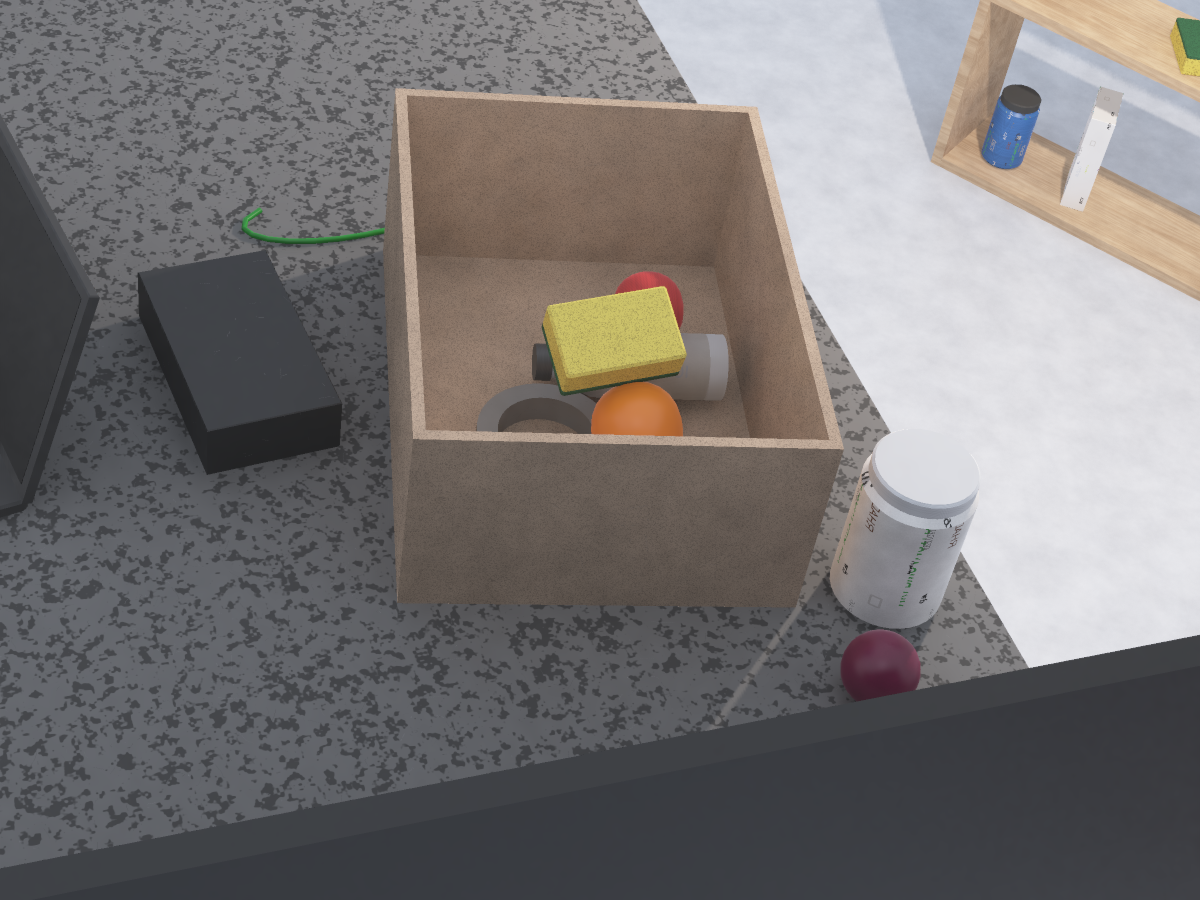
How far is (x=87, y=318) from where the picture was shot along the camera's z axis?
1.429m

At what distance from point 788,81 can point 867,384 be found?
73.8 centimetres

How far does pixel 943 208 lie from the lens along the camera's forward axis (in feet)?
10.793

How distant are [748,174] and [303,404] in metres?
0.419

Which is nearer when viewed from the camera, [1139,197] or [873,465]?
[873,465]

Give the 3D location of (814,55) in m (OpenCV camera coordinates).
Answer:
(0.367, -0.676, 3.549)

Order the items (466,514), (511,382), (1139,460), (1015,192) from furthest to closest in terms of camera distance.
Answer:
(1015,192), (1139,460), (511,382), (466,514)

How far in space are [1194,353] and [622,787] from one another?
2.281 meters

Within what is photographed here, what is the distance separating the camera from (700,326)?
1.773 meters

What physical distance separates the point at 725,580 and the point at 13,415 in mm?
539

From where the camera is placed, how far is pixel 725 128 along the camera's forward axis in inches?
67.89

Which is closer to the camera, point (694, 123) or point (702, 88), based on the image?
point (694, 123)

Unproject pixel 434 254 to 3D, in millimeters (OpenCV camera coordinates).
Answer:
(-143, -169, 1790)

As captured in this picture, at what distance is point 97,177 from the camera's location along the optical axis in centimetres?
181.1

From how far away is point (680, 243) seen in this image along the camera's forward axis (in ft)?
5.935

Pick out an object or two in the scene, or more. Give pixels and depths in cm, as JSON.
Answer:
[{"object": "ball", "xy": [879, 665], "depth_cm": 146.5}, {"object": "sponge", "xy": [613, 340], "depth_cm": 155.6}]

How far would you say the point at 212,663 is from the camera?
1.453 m

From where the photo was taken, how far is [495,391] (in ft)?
5.519
